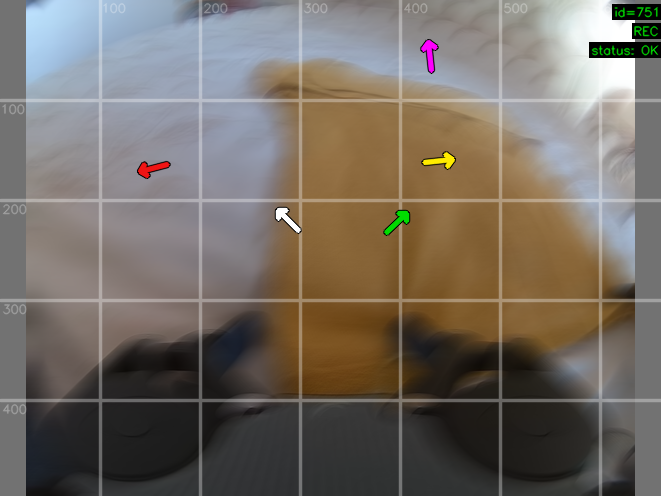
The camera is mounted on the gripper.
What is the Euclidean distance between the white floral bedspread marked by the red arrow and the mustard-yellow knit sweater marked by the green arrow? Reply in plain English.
Around 20.3cm, point to point.
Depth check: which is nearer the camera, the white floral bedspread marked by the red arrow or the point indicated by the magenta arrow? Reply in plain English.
Should be the white floral bedspread marked by the red arrow.
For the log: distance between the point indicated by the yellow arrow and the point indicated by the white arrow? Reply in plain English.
Best guess: 18.3cm.
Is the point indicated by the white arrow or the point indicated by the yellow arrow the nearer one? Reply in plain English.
The nearer one is the point indicated by the white arrow.
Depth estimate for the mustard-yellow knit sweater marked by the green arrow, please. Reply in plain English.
Maybe 19.2cm.
